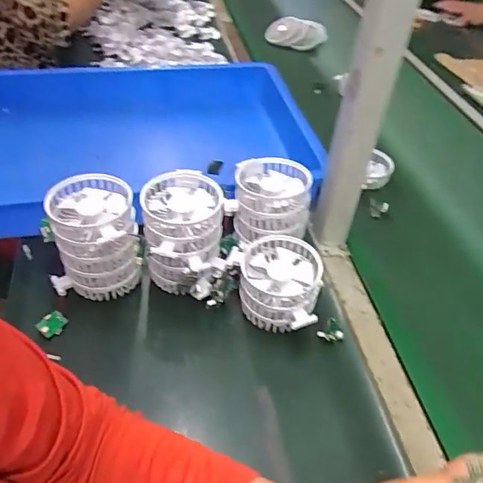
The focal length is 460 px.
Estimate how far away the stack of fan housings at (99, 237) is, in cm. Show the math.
Edge pixels: (92, 173), (92, 300)
Real size ≈ 15.1 cm
Size in pixels = 300 − 173 = 127 px
Distance = focal length × real size / size in pixels = 460 × 15.1 / 127 = 54.7 cm
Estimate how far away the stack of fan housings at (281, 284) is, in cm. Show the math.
Edge pixels: (281, 235), (281, 333)
Real size ≈ 11.7 cm
Size in pixels = 333 − 235 = 98 px
Distance = focal length × real size / size in pixels = 460 × 11.7 / 98 = 54.9 cm
